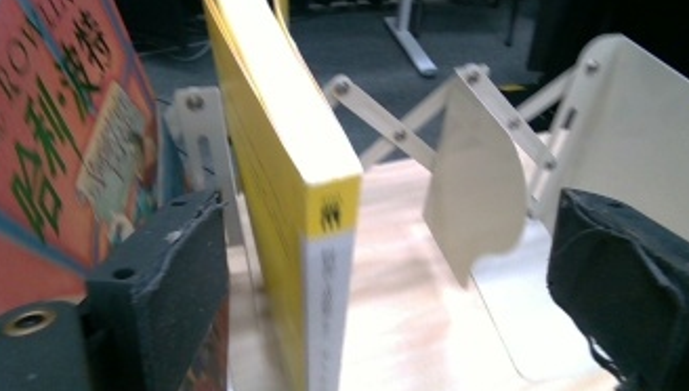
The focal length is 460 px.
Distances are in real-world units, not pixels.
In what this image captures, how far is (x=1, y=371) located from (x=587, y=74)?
0.33 m

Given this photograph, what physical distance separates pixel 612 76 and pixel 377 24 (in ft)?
6.28

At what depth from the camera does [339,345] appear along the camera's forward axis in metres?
0.15

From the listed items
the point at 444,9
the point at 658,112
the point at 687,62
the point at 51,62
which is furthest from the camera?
the point at 444,9

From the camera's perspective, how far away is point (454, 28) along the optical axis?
2067 mm

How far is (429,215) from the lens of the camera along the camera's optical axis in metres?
0.35

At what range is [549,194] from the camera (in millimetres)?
373

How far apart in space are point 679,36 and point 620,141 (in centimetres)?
115.5

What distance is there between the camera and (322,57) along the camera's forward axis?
1.82 meters

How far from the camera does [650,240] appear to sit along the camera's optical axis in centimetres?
7.3

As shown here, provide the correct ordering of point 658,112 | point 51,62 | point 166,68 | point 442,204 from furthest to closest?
point 166,68 > point 442,204 > point 658,112 > point 51,62

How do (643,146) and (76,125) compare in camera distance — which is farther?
(643,146)

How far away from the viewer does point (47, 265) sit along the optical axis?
0.357 feet

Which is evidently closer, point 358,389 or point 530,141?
point 358,389

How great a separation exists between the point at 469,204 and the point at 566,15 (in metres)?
1.35

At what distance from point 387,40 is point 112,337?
202.7 cm

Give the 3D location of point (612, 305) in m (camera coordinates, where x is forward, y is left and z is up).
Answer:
(0.079, -0.047, -0.019)

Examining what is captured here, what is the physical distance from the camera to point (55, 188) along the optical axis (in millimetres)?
126

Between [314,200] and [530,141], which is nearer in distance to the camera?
[314,200]

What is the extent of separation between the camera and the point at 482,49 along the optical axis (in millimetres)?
1926

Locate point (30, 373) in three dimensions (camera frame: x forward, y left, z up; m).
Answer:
(0.052, 0.036, -0.020)

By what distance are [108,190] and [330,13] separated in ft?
7.06

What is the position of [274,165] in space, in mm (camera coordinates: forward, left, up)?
(127, 19, 8)
